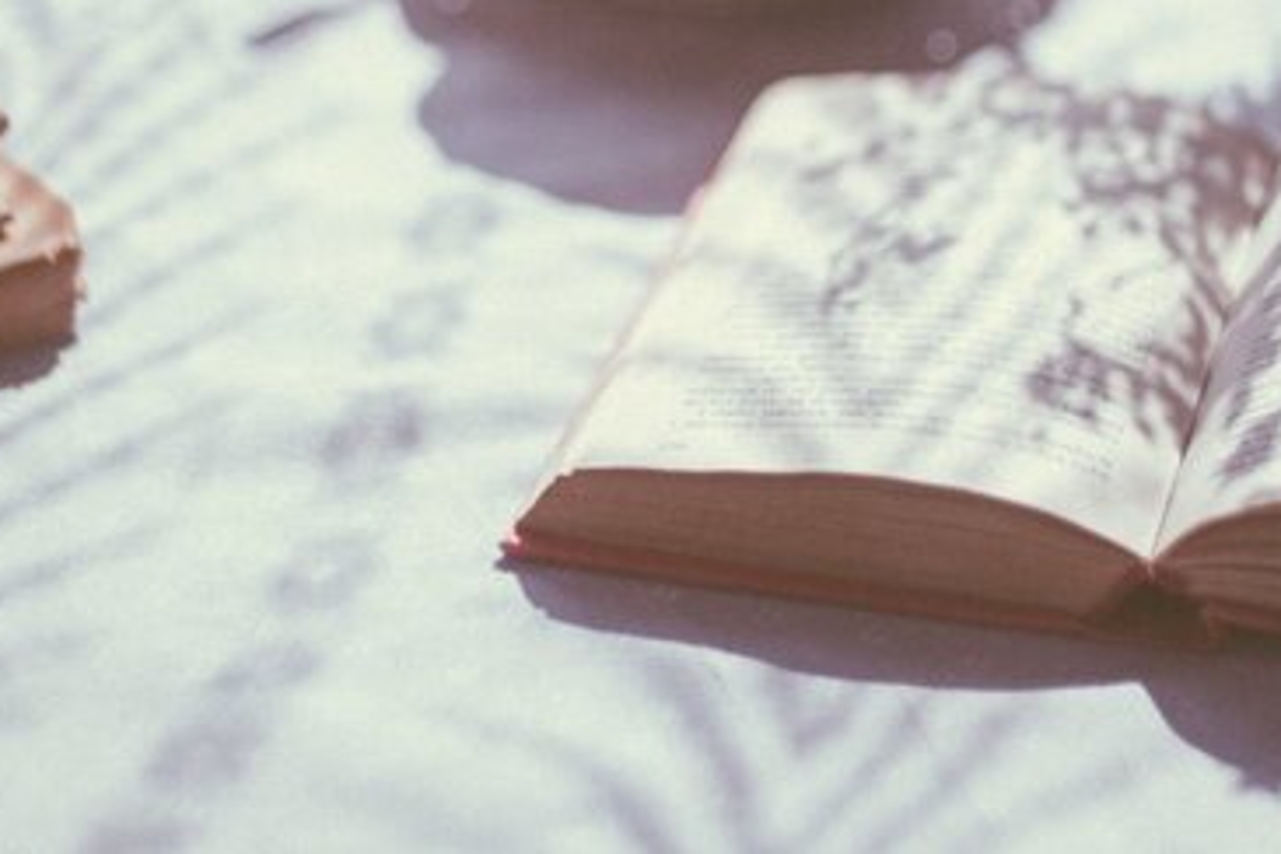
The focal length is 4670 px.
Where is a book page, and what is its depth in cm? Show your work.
Pixel: (943, 295)
Opposite edges: (614, 358), (1244, 246)
Size in pixels = √((1244 − 614)² + (358 − 246)²) = 640 px
Physical size ≈ 12.4 cm
Distance from the camera = focal length × physical size / size in pixels = 4670 × 12.4 / 640 = 90.5 cm
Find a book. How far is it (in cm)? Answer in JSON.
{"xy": [1244, 383], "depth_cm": 87.0}
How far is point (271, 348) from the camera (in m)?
0.92
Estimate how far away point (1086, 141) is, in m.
0.95
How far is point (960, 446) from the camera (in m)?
0.85
